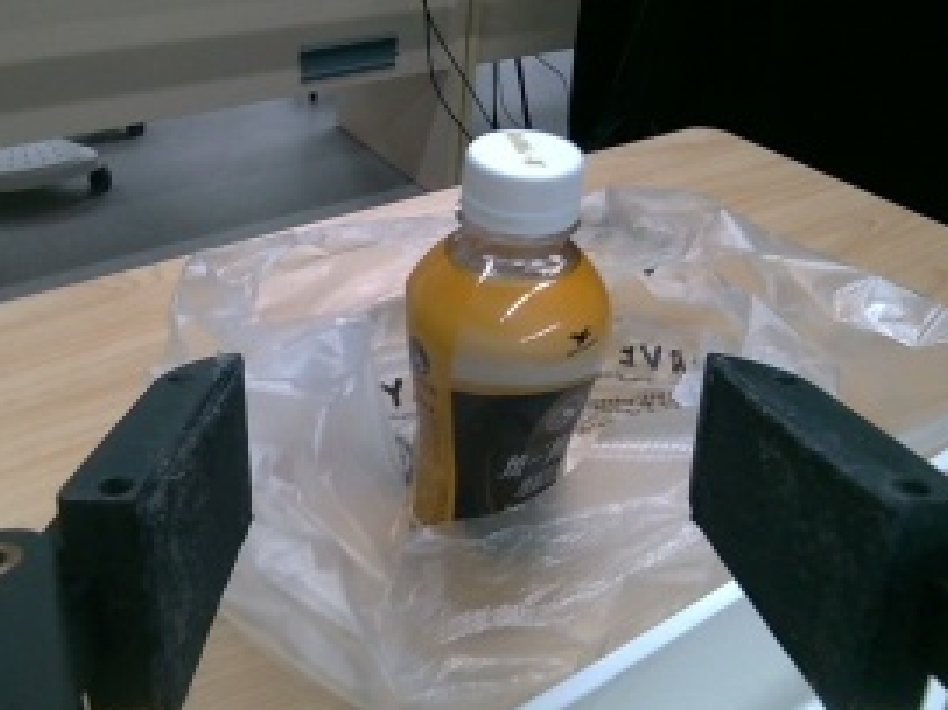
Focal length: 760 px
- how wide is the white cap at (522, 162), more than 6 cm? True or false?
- false
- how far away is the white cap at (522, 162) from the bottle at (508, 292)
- 3.2 cm
